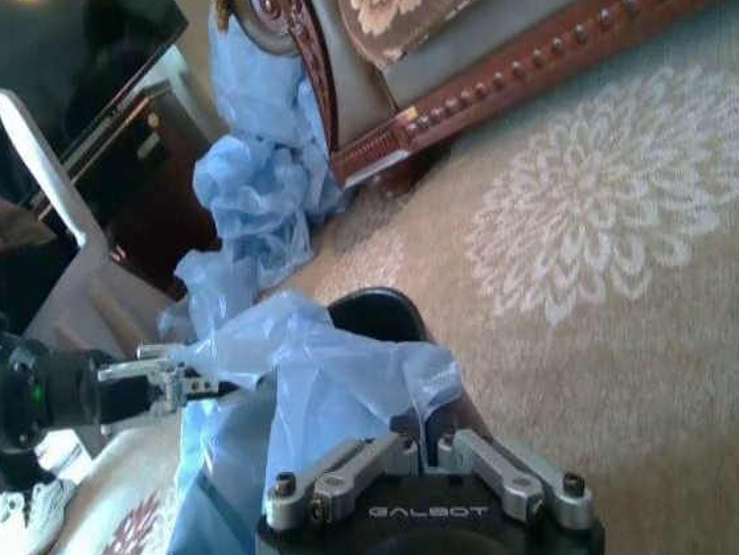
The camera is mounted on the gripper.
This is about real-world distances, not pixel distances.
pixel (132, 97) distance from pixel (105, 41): 0.21 m
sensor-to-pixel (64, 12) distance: 1.99 m
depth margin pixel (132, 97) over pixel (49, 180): 0.51 m
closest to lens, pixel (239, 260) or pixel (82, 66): Pixel (239, 260)
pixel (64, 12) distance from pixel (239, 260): 1.43 m
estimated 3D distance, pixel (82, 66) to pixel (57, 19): 0.17 m
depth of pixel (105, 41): 2.06 m
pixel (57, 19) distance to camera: 1.98 m
